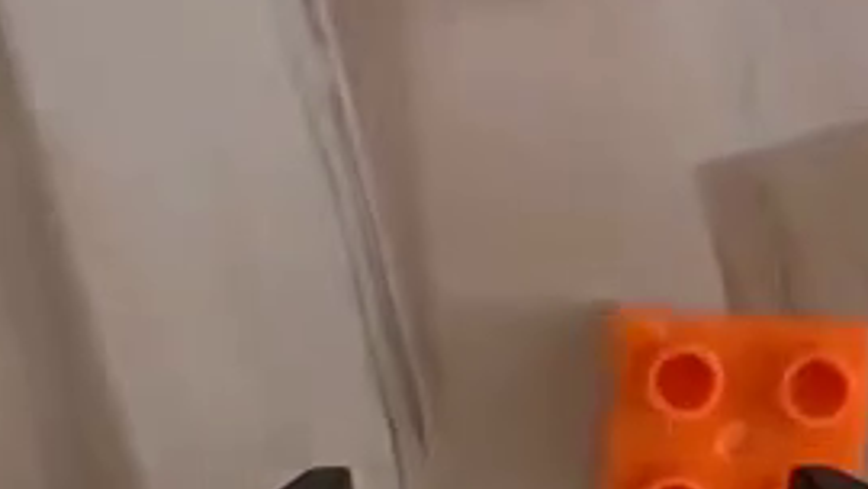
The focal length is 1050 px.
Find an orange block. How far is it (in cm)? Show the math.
Location: (731, 432)
Edges: (603, 433), (867, 445)
Span in pixels = √((867 − 603)² + (445 − 433)²) = 264 px
Physical span ≈ 3.3 cm
Depth = focal length × physical span ÷ span in pixels = 1050 × 3.3 ÷ 264 = 13.1 cm
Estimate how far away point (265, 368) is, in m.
0.15
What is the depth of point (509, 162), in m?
0.15
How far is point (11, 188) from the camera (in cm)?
14.7
